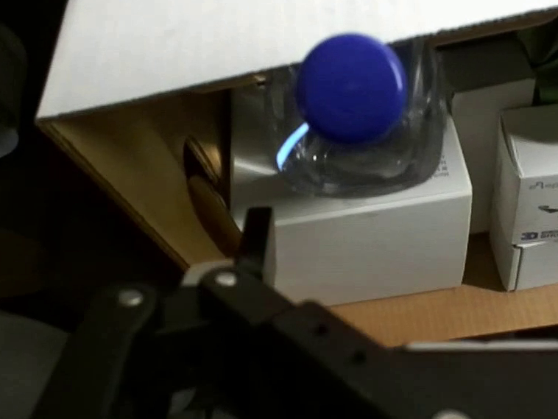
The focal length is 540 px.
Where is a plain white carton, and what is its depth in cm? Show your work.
Pixel: (366, 248)
Edge pixels: (231, 191), (469, 211)
Apparent span = √((469 - 231)² + (211 - 191)²) = 239 px
Actual span ≈ 14.6 cm
Depth = focal length × actual span / apparent span = 540 × 14.6 / 239 = 33.0 cm
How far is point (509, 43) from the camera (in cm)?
33.6
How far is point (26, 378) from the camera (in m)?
2.106
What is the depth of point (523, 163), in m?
0.313
